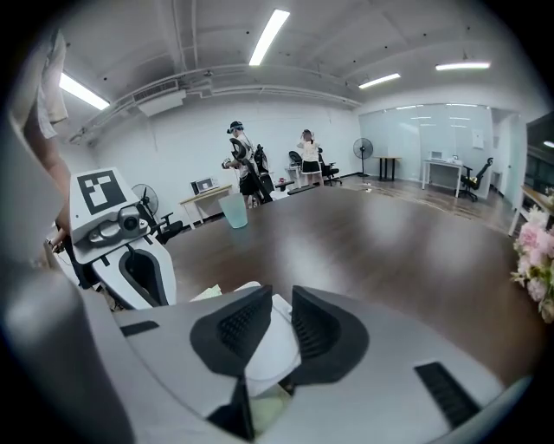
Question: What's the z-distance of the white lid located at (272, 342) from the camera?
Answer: 112 millimeters

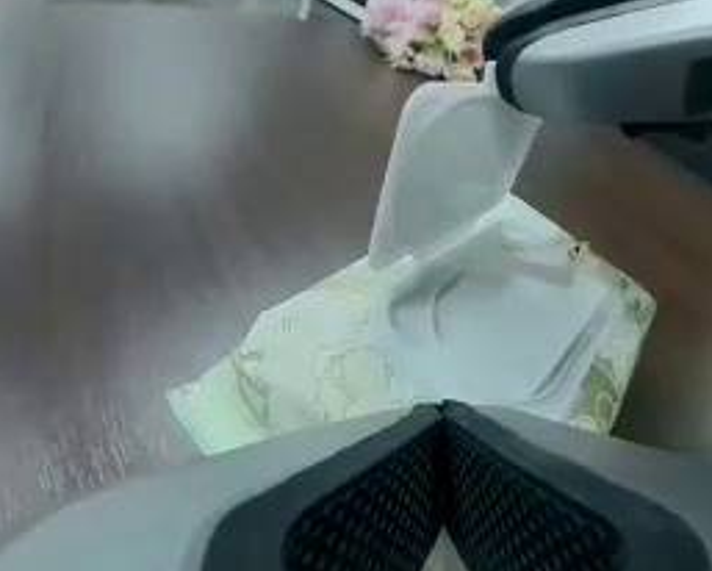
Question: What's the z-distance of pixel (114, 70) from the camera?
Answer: 311 millimeters

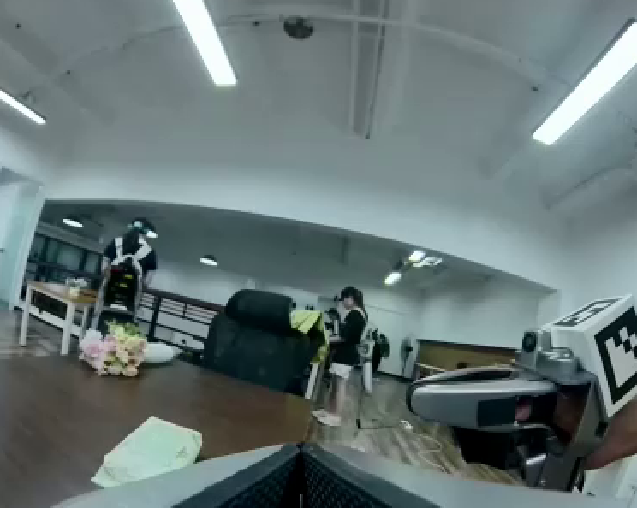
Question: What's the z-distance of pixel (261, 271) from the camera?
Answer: 4729 millimeters

